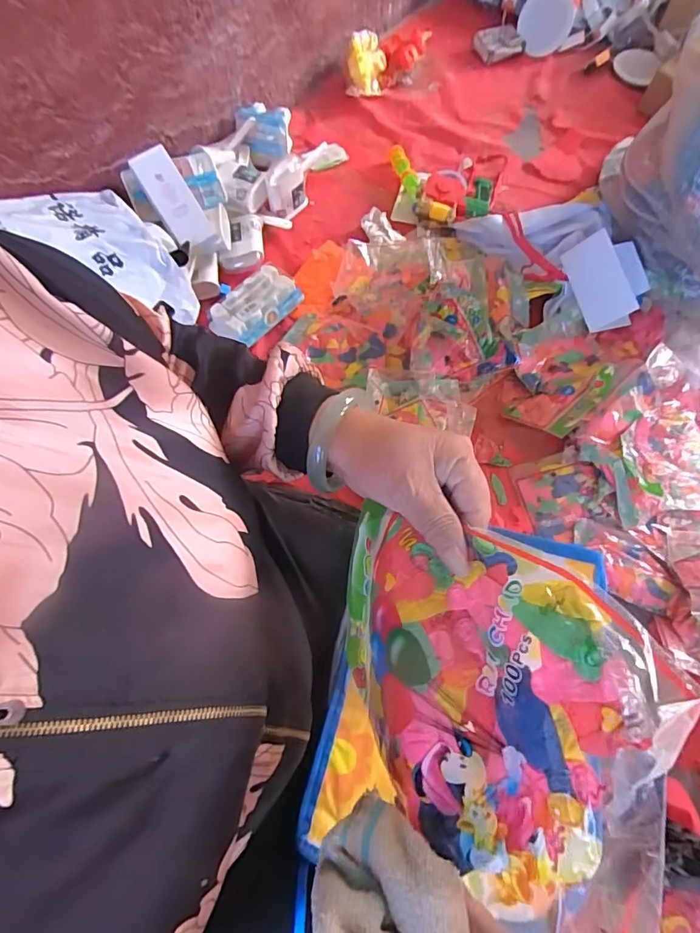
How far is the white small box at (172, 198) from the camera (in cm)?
95.5
